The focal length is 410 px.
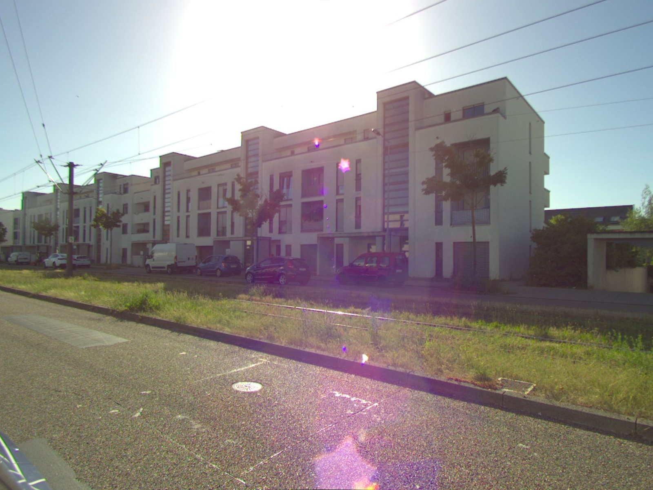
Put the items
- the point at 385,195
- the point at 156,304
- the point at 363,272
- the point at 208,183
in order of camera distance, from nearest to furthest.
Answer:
the point at 156,304
the point at 363,272
the point at 385,195
the point at 208,183

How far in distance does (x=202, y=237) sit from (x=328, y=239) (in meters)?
19.4

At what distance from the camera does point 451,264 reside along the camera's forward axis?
2581 cm

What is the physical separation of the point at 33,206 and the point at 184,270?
213 feet

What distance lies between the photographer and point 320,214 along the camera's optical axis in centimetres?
3516

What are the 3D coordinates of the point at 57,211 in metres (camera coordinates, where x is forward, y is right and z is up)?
(70.59, -46.51, 5.59)

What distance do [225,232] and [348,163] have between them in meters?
15.8

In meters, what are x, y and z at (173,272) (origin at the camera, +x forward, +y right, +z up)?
(33.08, -12.39, -2.20)

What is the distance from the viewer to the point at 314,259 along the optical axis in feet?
109

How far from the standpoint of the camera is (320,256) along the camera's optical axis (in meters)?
28.8

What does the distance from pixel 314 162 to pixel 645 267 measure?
2621 cm

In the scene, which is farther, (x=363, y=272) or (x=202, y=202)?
(x=202, y=202)

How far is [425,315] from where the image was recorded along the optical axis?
10.2m

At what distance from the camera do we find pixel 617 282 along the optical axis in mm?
22856

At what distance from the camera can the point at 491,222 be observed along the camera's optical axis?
24.3m

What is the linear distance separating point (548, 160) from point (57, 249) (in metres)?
72.6

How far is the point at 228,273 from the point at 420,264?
43.8 feet

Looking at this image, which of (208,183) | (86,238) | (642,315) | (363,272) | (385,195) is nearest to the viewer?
(642,315)

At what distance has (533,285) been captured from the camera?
2070cm

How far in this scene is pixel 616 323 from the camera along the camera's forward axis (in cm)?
915

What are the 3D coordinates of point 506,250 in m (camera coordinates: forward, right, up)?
(24.97, 11.05, -0.33)

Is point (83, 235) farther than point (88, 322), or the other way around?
point (83, 235)
